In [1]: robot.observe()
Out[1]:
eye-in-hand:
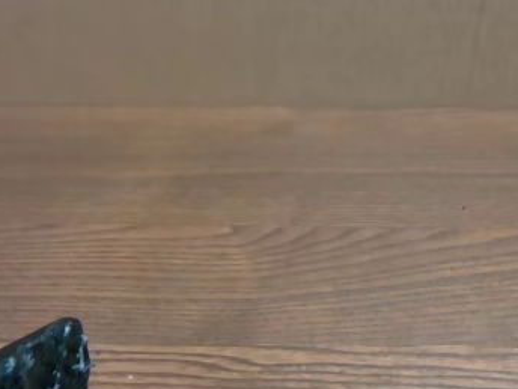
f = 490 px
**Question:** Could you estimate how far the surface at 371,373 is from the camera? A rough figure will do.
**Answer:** 28 centimeters

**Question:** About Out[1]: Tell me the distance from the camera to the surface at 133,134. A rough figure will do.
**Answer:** 58 centimeters

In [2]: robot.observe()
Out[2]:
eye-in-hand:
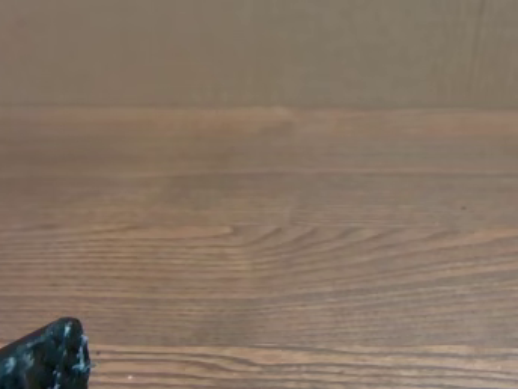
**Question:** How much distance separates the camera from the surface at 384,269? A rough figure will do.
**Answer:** 35 centimeters

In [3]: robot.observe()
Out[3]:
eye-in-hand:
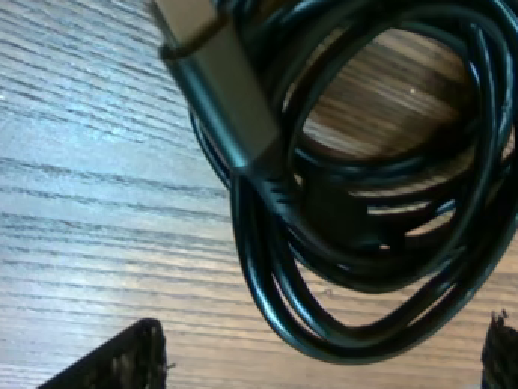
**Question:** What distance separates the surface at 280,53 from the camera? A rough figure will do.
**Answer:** 9 centimeters

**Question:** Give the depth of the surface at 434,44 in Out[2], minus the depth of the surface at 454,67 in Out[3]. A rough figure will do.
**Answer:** 42 centimeters

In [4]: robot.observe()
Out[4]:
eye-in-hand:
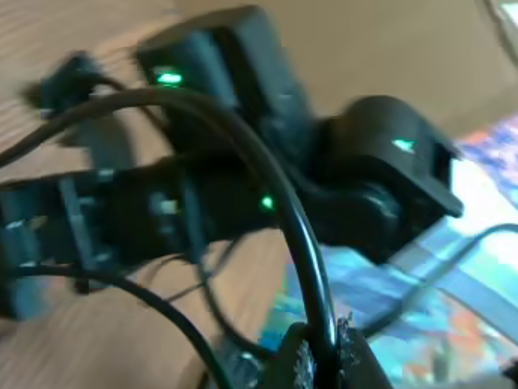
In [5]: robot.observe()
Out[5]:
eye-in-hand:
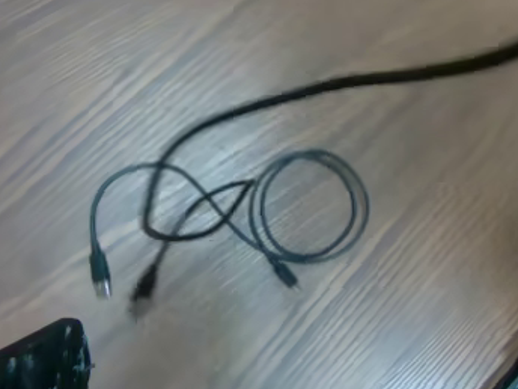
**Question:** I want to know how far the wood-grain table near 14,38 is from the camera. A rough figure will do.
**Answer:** 49 centimeters

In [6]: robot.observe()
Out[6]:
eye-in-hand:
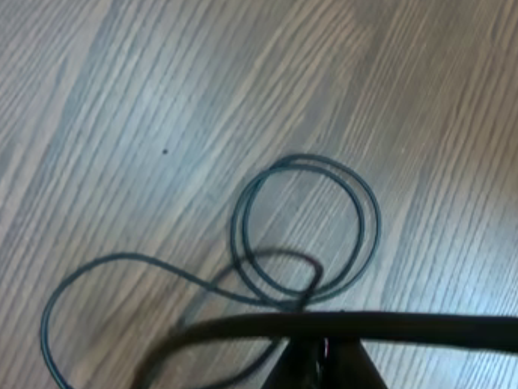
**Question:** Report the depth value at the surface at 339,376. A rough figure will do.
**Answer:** 7 centimeters

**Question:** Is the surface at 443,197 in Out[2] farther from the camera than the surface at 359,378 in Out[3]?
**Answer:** yes

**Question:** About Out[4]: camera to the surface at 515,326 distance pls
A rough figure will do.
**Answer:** 26 centimeters

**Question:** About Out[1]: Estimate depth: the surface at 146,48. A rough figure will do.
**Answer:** 61 centimeters

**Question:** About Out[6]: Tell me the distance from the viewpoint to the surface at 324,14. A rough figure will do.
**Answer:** 40 centimeters

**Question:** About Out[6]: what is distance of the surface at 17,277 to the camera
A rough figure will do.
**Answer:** 37 centimeters

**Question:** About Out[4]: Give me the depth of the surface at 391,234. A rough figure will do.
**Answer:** 24 centimeters

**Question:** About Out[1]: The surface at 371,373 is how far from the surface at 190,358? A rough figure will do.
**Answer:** 11 centimeters

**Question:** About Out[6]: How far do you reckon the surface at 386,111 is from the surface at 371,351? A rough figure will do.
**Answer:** 20 centimeters

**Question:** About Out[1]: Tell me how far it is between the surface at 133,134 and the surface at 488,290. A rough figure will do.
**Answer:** 41 centimeters

